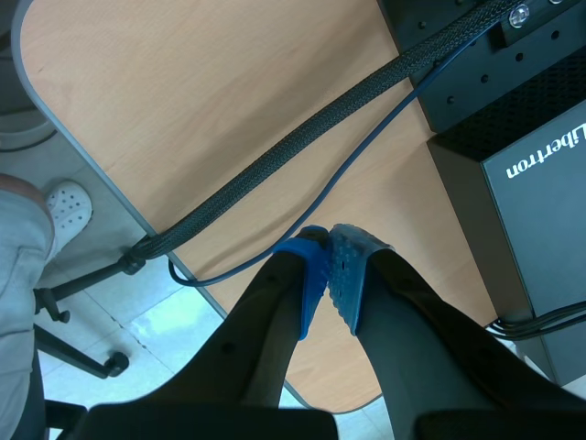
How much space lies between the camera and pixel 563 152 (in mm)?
230

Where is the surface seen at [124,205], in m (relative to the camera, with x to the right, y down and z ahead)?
(-0.135, -0.017, 0.283)

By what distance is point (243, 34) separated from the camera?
0.811 ft

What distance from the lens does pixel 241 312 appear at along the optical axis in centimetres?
7.8

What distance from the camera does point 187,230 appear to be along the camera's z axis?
0.271 m

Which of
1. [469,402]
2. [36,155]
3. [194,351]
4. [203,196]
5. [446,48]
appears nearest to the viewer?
[469,402]

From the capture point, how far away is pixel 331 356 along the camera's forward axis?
365 mm

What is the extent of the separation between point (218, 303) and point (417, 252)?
7.41 inches

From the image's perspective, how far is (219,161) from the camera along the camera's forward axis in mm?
278

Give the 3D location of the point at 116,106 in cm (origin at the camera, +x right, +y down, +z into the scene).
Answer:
(-12.8, -8.6, 25.4)

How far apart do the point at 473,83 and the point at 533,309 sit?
0.183 m

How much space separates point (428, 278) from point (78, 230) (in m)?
0.904

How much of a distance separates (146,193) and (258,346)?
24.3cm

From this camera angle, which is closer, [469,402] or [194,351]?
[469,402]

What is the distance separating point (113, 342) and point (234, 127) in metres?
1.070

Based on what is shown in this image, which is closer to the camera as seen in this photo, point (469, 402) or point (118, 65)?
point (469, 402)

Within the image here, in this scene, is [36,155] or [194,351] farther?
[194,351]

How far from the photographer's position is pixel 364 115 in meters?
0.278

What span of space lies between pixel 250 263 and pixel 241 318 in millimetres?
236

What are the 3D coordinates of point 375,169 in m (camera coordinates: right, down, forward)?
(0.065, -0.048, 0.297)

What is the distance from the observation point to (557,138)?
0.226 metres

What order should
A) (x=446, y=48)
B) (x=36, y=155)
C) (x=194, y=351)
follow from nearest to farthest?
(x=446, y=48) < (x=36, y=155) < (x=194, y=351)

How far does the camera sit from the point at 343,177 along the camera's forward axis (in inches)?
11.64
